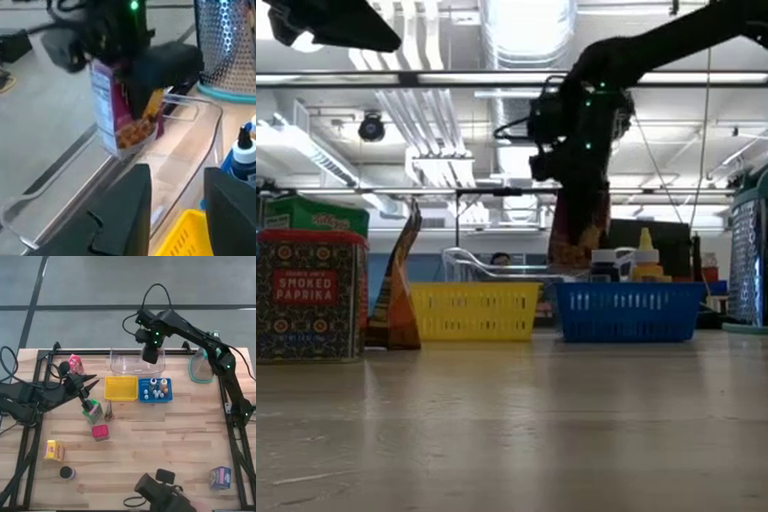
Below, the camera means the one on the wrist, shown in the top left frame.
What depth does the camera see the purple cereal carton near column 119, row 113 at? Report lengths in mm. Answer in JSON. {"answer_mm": 414}
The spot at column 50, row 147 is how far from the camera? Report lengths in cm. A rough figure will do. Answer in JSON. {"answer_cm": 216}
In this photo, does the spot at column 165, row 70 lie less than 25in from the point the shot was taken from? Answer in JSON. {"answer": true}
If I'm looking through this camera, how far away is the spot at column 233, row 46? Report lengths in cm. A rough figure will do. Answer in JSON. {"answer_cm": 57}
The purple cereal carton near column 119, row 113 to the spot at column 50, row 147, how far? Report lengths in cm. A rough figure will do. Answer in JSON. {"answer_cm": 180}
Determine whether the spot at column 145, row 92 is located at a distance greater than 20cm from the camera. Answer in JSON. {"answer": true}
